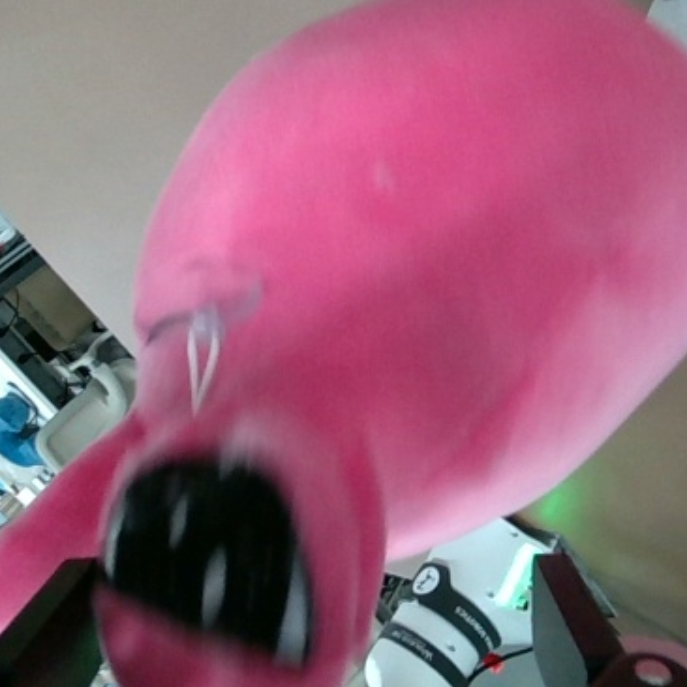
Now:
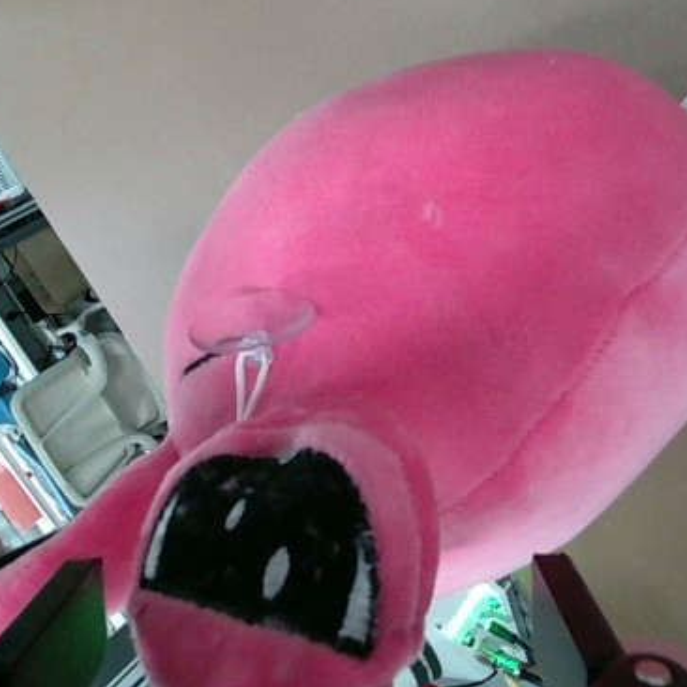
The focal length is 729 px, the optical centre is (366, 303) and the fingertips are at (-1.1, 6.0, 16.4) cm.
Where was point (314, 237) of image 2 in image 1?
[262, 204]
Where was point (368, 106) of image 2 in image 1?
[318, 52]
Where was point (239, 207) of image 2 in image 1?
[188, 172]
